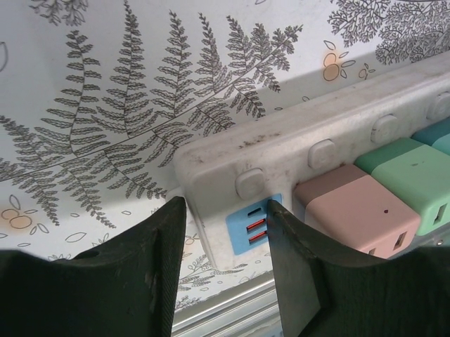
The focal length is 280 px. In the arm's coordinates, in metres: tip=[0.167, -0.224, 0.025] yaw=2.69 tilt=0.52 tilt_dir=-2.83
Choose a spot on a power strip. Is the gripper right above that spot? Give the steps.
Power strip: pixel (228, 170)
Spot straight below the gripper: (224, 203)
Error right in the image ~ -0.002 m
Error up in the image ~ 0.027 m
Image right, in the arm's axes = (cos(yaw), sin(yaw)) = (cos(2.69), sin(2.69)) = (-0.900, 0.436)
Image up, in the arm's axes = (-sin(yaw), cos(yaw)) = (-0.436, -0.900)
Move = error right * image right + error up * image up = -0.002 * (-0.900, 0.436) + 0.027 * (-0.436, -0.900) = (-0.010, -0.025) m
Target = tip + move = (0.167, -0.224) + (-0.010, -0.025) = (0.157, -0.249) m
Distance to move = sqrt((-0.010)**2 + (-0.025)**2) = 0.027 m
Lined up (within 0.02 m)? 0.027 >= 0.02, so no
